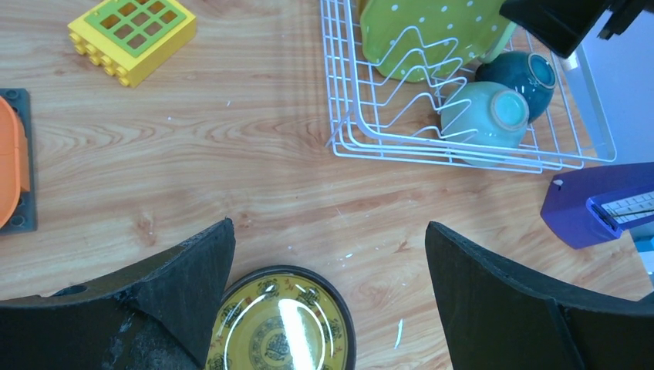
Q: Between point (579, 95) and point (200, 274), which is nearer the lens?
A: point (200, 274)
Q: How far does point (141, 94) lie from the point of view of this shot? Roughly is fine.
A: around 0.34 m
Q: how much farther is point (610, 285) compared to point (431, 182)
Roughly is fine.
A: around 0.09 m
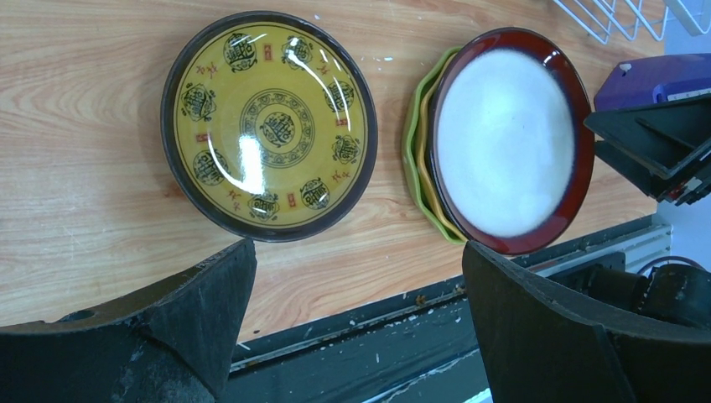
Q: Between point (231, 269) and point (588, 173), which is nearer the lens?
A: point (231, 269)
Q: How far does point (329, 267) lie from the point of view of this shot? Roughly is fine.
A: around 0.30 m
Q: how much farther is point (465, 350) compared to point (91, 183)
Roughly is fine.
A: around 0.18 m
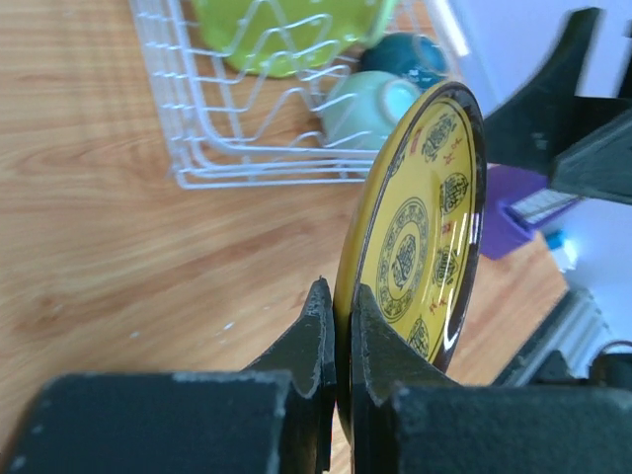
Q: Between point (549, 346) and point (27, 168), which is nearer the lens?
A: point (27, 168)
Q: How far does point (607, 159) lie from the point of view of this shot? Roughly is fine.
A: around 0.17 m
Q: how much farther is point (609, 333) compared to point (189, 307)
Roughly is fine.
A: around 0.40 m
